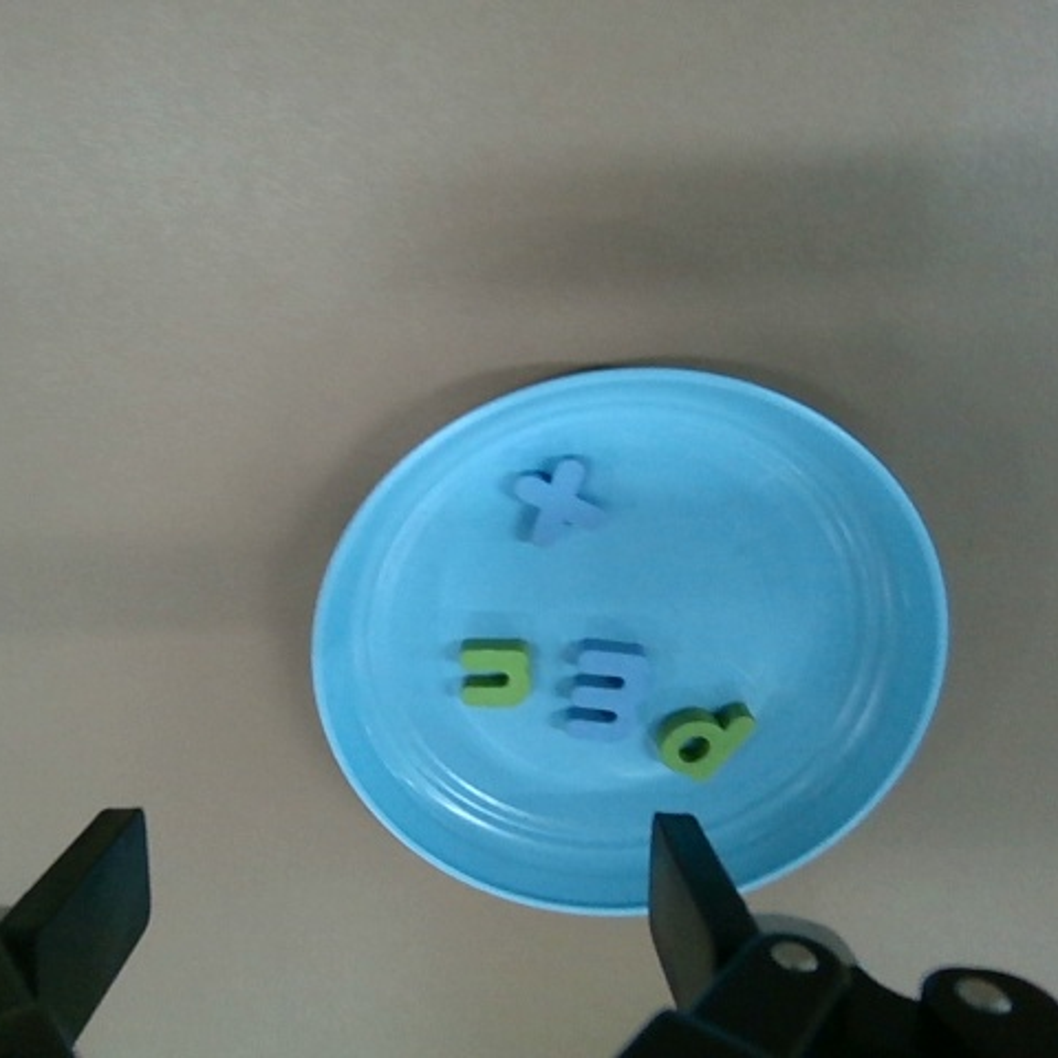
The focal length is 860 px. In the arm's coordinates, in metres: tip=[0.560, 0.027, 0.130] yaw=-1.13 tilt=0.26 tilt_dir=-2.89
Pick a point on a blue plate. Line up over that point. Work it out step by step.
Blue plate: at (721, 534)
Where the gripper would land: (441, 586)
Offset right in the picture: about 0.092 m
Offset up in the picture: about 0.020 m
Picture right, in the arm's axes = (cos(yaw), sin(yaw)) = (cos(-1.13), sin(-1.13)) = (0.427, -0.904)
Picture up, in the arm's axes = (-sin(yaw), cos(yaw)) = (0.904, 0.427)
Move = offset right * picture right + offset up * picture up = 0.092 * (0.427, -0.904) + 0.020 * (0.904, 0.427) = (0.057, -0.075) m
Goal = tip + move = (0.560, 0.027) + (0.057, -0.075) = (0.617, -0.048) m
Length of the move = sqrt(0.057^2 + (-0.075)^2) = 0.094 m
Lined up already (within 0.02 m)? 0.094 >= 0.02, so no
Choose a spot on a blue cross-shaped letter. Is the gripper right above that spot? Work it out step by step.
Blue cross-shaped letter: at (556, 490)
Where the gripper would land: (441, 586)
Offset right in the picture: about 0.038 m
Offset up in the picture: about 0.035 m
Picture right, in the arm's axes = (cos(yaw), sin(yaw)) = (cos(-1.13), sin(-1.13)) = (0.427, -0.904)
Picture up, in the arm's axes = (-sin(yaw), cos(yaw)) = (0.904, 0.427)
Move = offset right * picture right + offset up * picture up = 0.038 * (0.427, -0.904) + 0.035 * (0.904, 0.427) = (0.048, -0.019) m
Goal = tip + move = (0.560, 0.027) + (0.048, -0.019) = (0.608, 0.008) m
Length of the move = sqrt(0.048^2 + (-0.019)^2) = 0.052 m
Lined up (within 0.02 m)? 0.052 >= 0.02, so no
